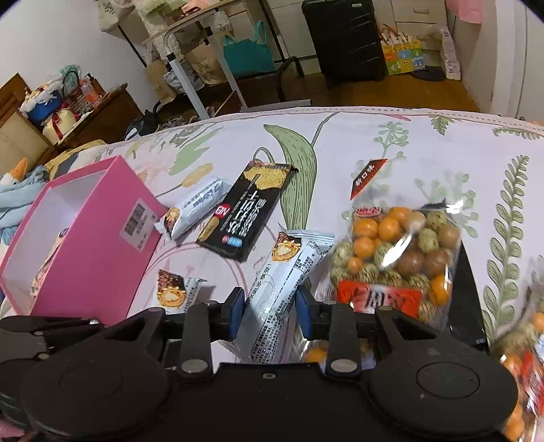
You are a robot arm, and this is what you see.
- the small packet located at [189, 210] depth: 27 centimetres
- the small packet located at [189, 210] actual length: 9 centimetres
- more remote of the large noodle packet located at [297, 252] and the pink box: the pink box
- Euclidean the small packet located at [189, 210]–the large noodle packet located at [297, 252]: 16 centimetres
